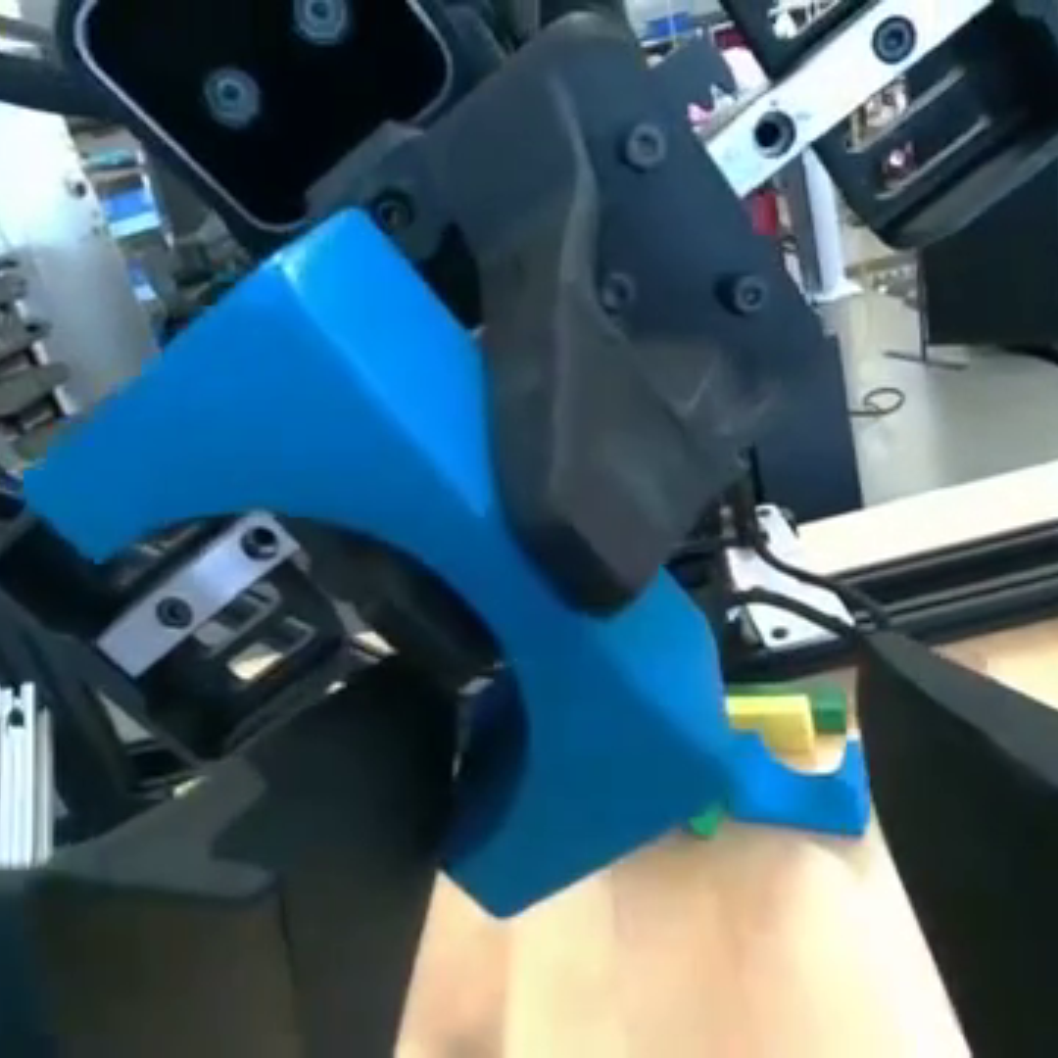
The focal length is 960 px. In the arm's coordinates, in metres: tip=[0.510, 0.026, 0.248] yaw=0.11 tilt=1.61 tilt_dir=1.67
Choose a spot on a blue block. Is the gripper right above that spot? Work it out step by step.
Blue block: pixel (307, 409)
Going straight down, the gripper lands at: (655, 689)
Error right in the picture ≈ -0.021 m
Error up in the picture ≈ -0.025 m, ignoring height (the point only appears above the landing spot because of the viewpoint)
Picture right, in the arm's axes = (cos(yaw), sin(yaw)) = (cos(0.11), sin(0.11)) = (0.994, 0.110)
Picture up, in the arm's axes = (-sin(yaw), cos(yaw)) = (-0.110, 0.994)
Move = error right × picture right + error up × picture up = -0.021 × (0.994, 0.110) + (-0.025) × (-0.110, 0.994) = (-0.018, -0.027) m
Goal = tip + move = (0.510, 0.026) + (-0.018, -0.027) = (0.492, -0.001) m
Distance to move = √((-0.018)² + (-0.027)²) = 0.032 m
Lined up (within 0.02 m)? 0.032 ≥ 0.02, so no
